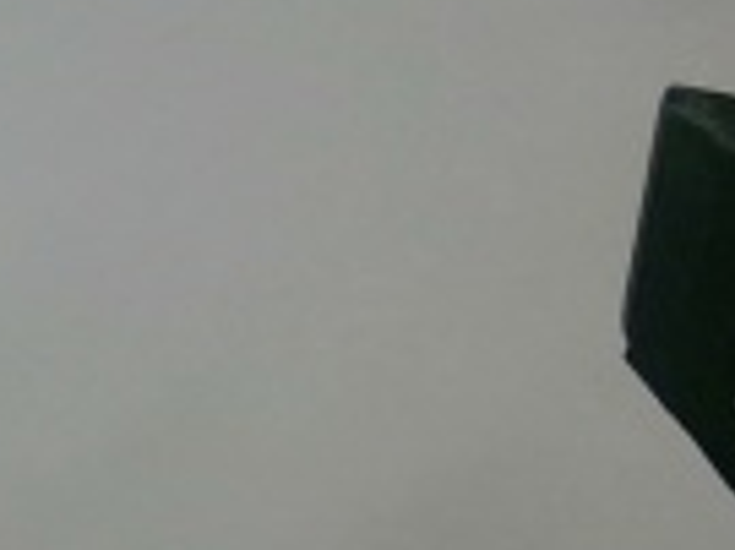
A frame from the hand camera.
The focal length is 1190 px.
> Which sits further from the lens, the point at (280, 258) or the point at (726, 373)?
the point at (280, 258)
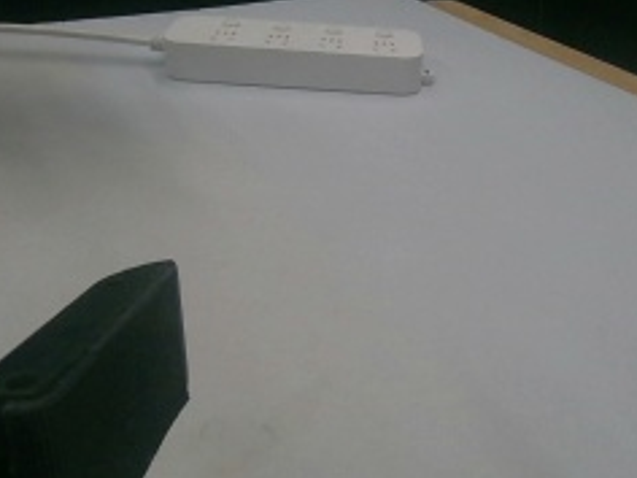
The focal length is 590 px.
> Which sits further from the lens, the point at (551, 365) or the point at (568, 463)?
the point at (551, 365)
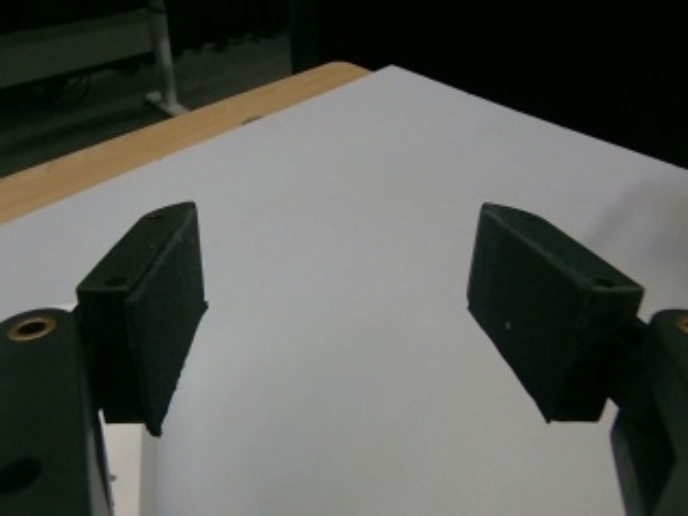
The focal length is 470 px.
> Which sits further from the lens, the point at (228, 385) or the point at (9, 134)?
the point at (9, 134)
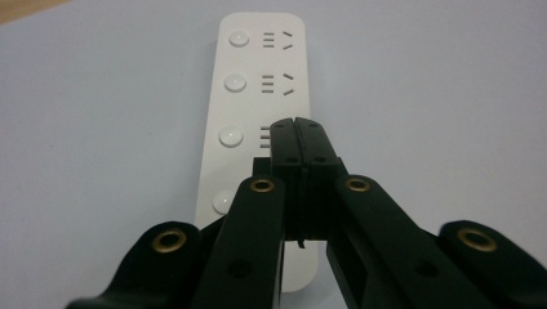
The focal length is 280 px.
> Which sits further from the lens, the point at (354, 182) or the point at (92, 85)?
the point at (92, 85)
